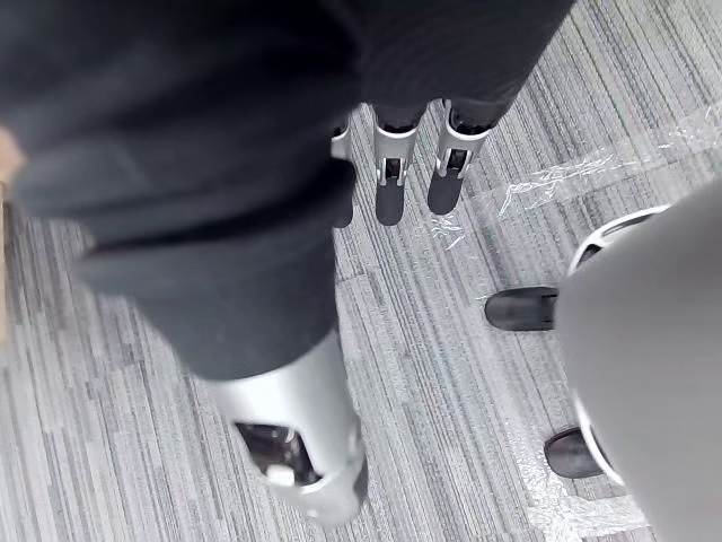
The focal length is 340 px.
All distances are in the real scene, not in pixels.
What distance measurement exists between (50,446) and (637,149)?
1.54 metres

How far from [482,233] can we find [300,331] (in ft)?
1.87

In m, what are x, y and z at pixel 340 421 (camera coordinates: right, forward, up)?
(-0.002, 0.067, -0.027)

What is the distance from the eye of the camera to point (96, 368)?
0.91 meters

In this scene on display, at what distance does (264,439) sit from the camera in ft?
0.21

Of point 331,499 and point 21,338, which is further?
point 21,338

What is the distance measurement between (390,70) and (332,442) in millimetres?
70

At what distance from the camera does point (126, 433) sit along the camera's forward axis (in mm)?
862

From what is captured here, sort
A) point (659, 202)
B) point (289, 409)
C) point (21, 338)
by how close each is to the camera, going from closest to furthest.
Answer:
point (289, 409)
point (659, 202)
point (21, 338)

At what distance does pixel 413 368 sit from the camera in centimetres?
60.7

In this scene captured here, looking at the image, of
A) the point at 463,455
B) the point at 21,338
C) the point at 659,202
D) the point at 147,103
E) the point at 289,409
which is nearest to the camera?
the point at 147,103

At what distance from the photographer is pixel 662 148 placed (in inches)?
19.25

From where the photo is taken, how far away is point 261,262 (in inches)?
1.84

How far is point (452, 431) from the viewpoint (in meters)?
0.58

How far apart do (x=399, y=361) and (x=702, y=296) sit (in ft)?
1.65

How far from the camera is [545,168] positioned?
53.9cm

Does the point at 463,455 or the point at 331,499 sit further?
the point at 463,455

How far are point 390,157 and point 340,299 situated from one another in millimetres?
521

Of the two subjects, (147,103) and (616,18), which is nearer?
(147,103)

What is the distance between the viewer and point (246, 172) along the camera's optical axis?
4.1 centimetres

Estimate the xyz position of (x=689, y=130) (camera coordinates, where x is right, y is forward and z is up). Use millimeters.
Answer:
(483, 476, 218)

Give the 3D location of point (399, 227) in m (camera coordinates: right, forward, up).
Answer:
(0.090, 0.619, 0.103)
